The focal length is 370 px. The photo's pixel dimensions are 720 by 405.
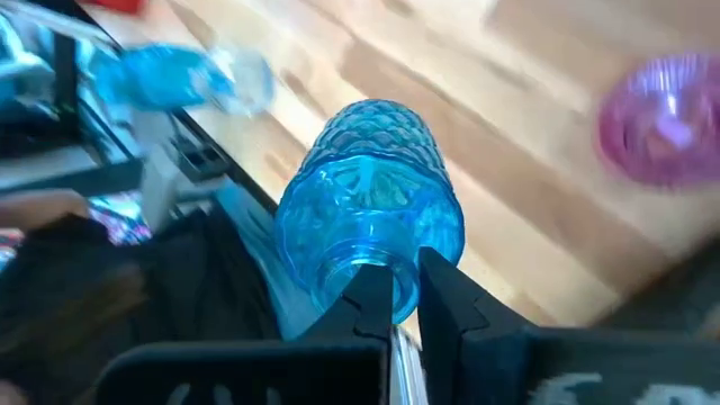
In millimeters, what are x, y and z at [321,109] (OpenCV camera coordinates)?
(-48, -97, 381)

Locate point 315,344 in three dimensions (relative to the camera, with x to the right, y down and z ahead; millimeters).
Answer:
(-5, 14, 35)

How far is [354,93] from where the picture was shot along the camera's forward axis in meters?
0.351

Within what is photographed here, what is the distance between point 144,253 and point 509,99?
660 millimetres

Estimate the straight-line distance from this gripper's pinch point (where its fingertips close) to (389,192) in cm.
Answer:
2.2

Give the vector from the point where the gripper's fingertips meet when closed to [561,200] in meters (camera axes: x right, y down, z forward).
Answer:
(0.136, -0.020, 0.164)

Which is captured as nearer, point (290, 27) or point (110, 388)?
point (110, 388)

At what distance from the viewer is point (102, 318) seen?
0.560 meters

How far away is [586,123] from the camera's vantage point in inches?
9.83

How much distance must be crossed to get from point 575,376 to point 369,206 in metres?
0.080

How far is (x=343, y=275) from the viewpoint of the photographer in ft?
0.335

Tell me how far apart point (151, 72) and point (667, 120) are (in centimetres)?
44.0

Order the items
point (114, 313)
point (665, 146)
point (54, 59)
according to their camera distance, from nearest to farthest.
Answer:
point (665, 146), point (114, 313), point (54, 59)

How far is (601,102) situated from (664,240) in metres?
0.102

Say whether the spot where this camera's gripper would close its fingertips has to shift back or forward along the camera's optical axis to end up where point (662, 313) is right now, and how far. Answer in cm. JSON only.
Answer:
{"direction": "forward", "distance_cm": 10.3}

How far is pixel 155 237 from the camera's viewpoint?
709mm

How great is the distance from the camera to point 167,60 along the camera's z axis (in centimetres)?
37.8

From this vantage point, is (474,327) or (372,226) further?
(372,226)

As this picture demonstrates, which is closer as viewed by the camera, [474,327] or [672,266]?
[474,327]

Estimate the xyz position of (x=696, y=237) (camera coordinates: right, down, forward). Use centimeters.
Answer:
(21.3, 2.2, 23.3)

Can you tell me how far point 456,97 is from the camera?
29.6cm

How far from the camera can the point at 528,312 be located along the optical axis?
1.027 feet

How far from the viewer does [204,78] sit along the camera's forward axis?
369 mm

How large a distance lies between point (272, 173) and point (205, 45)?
0.185m

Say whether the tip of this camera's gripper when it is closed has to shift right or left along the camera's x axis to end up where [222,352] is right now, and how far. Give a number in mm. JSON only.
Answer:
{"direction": "left", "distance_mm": 25}

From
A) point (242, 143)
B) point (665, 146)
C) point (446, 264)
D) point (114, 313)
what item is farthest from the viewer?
point (114, 313)

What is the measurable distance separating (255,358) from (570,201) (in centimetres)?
28.6
